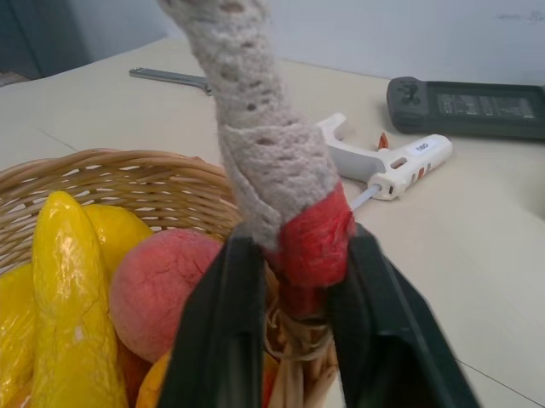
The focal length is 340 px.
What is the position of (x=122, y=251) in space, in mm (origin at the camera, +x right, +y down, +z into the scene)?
(-77, 25, 176)

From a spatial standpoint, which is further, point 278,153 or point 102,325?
point 102,325

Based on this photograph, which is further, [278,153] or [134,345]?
[134,345]

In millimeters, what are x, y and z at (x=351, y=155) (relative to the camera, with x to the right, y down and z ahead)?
(77, -45, 310)

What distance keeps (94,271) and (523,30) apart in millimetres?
496

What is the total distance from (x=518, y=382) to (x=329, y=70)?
48.9 centimetres

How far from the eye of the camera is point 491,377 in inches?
7.03

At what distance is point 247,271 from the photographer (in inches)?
2.54

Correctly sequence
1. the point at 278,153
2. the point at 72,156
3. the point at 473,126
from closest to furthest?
the point at 278,153 < the point at 72,156 < the point at 473,126

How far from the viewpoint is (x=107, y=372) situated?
13.8cm

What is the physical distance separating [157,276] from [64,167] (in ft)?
0.34

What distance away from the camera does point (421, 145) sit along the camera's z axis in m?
0.31

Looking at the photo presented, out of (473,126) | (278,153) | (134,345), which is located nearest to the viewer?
(278,153)

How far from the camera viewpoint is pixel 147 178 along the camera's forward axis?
0.648ft

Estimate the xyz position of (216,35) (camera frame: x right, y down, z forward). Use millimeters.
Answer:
(-8, -28, 56)

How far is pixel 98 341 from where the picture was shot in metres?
0.14

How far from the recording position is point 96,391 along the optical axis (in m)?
0.13

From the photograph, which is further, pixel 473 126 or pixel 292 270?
pixel 473 126

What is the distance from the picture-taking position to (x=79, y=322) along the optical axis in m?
0.14

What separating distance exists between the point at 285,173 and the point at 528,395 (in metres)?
0.20

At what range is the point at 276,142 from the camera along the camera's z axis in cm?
6.0

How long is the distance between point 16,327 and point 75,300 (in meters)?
0.04

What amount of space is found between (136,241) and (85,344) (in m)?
0.06
